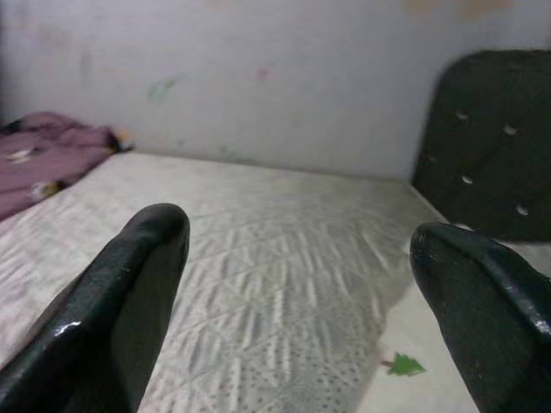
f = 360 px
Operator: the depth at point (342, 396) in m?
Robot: about 0.538 m
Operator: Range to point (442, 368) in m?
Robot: about 0.447 m
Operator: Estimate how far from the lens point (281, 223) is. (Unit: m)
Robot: about 1.058 m
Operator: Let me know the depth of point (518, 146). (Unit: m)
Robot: about 0.906 m
